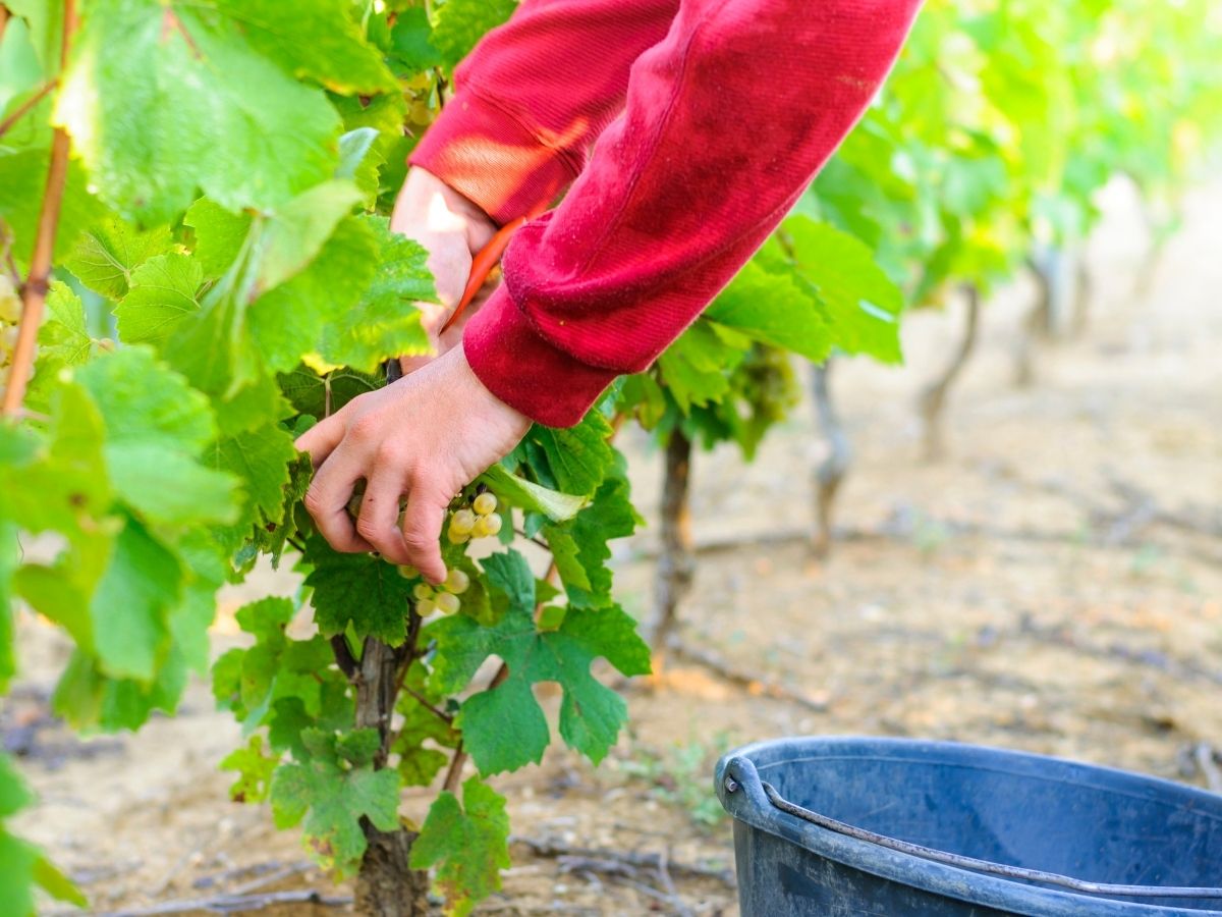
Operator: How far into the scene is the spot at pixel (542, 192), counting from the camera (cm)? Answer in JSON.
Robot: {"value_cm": 112.2}
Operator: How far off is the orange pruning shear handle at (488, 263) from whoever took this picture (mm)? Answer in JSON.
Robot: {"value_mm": 1069}
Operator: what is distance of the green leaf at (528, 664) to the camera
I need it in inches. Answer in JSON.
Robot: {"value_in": 45.4}
